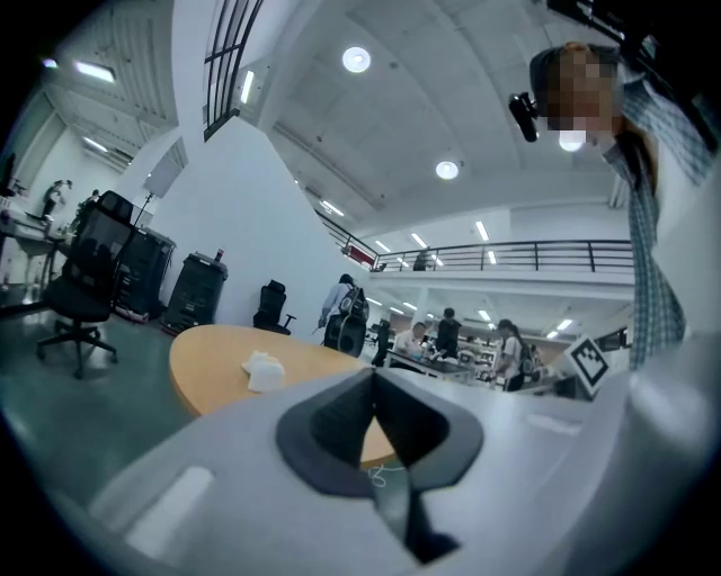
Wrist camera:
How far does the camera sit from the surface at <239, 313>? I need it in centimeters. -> 217 cm
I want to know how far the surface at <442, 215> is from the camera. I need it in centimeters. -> 397 cm
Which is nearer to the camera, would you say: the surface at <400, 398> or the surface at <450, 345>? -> the surface at <400, 398>
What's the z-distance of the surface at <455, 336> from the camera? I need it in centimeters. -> 223 cm
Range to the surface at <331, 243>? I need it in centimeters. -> 324 cm
